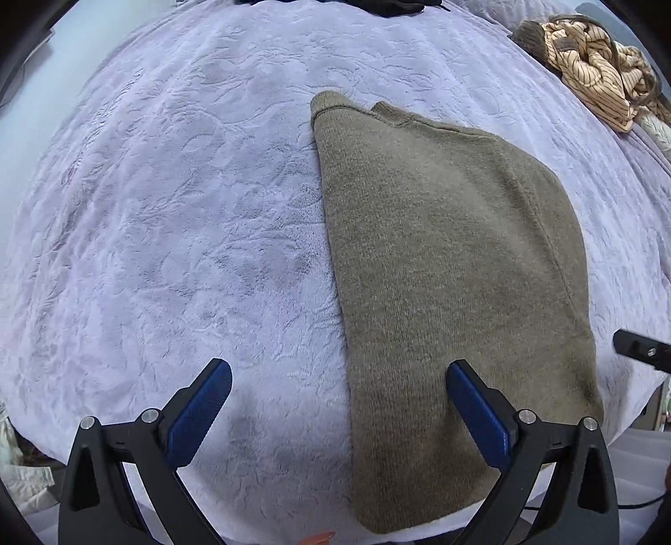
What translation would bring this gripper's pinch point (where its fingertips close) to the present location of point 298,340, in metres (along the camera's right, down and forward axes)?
(-0.024, 0.000, 0.025)

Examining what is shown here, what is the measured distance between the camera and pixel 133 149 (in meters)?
0.18

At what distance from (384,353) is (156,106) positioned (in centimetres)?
36.0

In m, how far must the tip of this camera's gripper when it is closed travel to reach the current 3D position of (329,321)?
0.03

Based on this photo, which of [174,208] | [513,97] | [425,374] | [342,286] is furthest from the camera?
[513,97]

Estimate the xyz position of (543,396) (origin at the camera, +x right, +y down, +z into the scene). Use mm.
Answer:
(151, 83, 131)

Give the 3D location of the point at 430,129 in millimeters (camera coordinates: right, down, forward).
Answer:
(76, -125, 174)

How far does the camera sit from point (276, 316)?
0.16m

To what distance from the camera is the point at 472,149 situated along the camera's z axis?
0.17 metres

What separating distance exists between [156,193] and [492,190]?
280 millimetres

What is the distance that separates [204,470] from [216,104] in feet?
1.05

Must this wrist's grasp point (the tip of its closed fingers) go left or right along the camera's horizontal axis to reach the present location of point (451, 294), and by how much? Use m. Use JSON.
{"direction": "right", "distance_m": 0.064}

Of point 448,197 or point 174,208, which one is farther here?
point 174,208

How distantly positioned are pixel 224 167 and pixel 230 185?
2.2cm

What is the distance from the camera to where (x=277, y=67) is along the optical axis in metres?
0.21

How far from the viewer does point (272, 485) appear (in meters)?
0.13

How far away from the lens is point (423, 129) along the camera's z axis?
0.571 feet

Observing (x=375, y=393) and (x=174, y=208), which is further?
(x=174, y=208)

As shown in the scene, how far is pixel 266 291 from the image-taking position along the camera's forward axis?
162 mm

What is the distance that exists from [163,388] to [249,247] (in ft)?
0.41

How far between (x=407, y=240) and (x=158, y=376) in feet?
0.64

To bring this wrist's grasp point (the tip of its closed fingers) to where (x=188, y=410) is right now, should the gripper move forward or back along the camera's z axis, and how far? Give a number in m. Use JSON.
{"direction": "back", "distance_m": 0.060}

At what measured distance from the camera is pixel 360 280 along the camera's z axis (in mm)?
139

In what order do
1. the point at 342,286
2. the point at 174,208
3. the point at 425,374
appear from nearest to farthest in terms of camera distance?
the point at 425,374
the point at 342,286
the point at 174,208

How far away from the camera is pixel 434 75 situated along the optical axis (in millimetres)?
231

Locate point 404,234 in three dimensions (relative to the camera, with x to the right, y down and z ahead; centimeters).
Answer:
(3.8, -2.7, 14.1)

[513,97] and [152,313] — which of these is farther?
[513,97]
